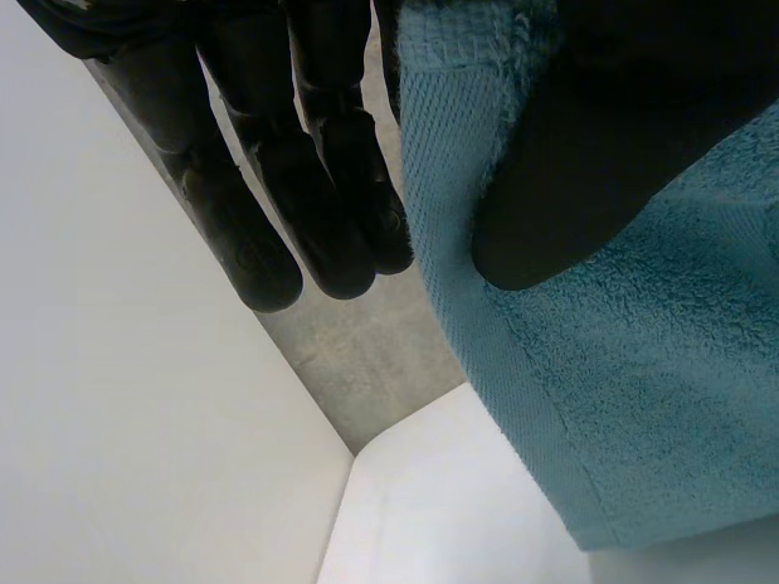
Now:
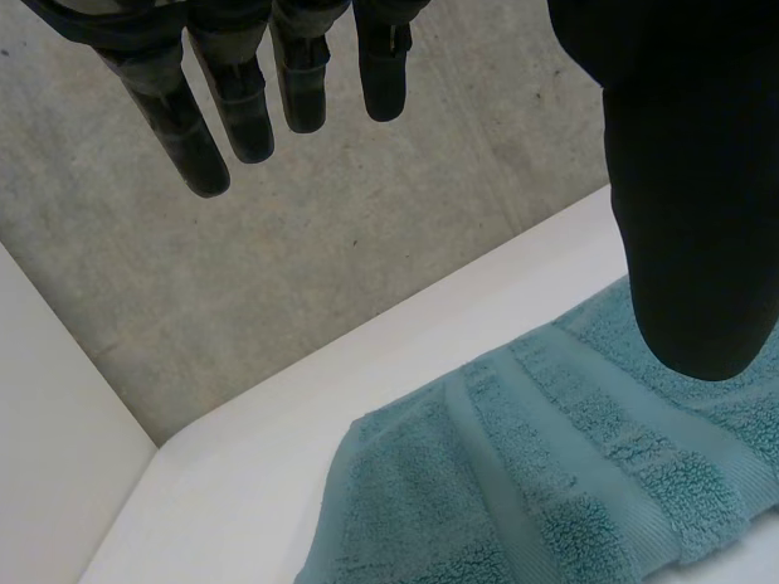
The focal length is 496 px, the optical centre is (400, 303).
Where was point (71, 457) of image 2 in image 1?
[292, 461]
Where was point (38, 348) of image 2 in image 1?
[255, 359]
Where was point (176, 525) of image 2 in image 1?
[406, 533]
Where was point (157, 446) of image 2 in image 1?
[354, 454]
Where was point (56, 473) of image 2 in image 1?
[284, 476]
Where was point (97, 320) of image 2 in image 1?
[297, 333]
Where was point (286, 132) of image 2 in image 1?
[468, 137]
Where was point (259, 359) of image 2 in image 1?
[446, 368]
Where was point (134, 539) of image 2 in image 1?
[361, 544]
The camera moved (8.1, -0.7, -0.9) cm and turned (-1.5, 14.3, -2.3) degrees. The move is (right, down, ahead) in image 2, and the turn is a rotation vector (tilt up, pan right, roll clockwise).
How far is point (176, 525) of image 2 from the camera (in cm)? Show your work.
In image 1: (406, 533)
Lens distortion: small
Corrected for the turn = (406, 533) rotated by (1.5, -14.3, 2.3) degrees = (271, 522)
Parallax in x = 271 - 176 = 95 px
Pixels from centre = 271 - 400 = -129 px
Depth = (focal length * move right - pixels from centre * move ahead) / parallax = (496 * 8.1 - (-129) * (-0.9)) / 95 = (4017.6 - 116.1) / 95 = 3901.5 / 95 = 41.1 cm
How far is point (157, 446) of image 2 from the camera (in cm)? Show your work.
In image 1: (354, 454)
Lens distortion: small
Corrected for the turn = (354, 454) rotated by (1.5, -14.3, 2.3) degrees = (218, 444)
Parallax in x = 218 - 157 = 61 px
Pixels from centre = 218 - 400 = -182 px
Depth = (focal length * move right - pixels from centre * move ahead) / parallax = (496 * 8.1 - (-182) * (-0.9)) / 61 = (4017.6 - 163.8) / 61 = 3853.8 / 61 = 63.2 cm
